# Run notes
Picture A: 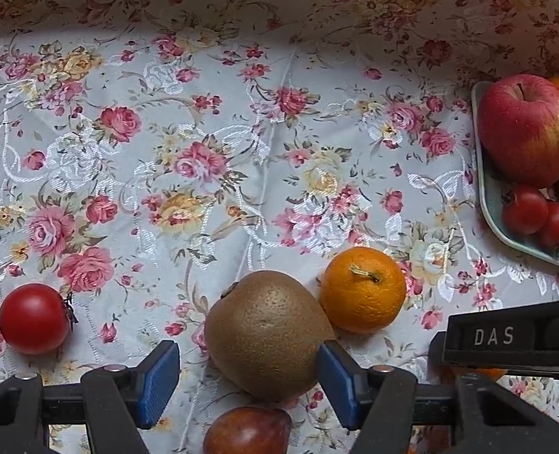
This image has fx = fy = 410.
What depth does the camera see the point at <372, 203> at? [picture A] 23.7 centimeters
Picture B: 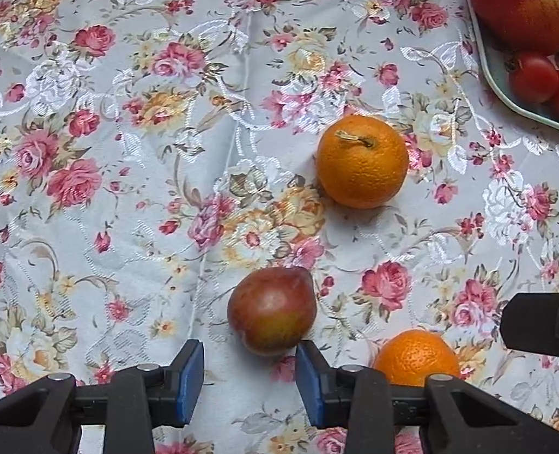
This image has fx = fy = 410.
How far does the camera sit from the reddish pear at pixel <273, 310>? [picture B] 14.8 centimeters
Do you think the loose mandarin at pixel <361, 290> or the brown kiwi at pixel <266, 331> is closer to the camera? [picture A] The brown kiwi
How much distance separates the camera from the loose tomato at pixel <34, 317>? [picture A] 15.2 centimeters
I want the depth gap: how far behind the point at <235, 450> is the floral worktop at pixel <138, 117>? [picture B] 2.7 centimeters
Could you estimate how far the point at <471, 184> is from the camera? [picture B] 20.6 centimeters
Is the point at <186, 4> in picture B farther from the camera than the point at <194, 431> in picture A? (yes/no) Yes
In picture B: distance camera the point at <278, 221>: 19.0 centimeters
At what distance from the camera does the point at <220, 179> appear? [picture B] 18.7 centimeters
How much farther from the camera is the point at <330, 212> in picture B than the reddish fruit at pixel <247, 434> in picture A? 3.8 centimeters
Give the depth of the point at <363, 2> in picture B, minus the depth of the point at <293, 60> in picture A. -4.0 centimeters
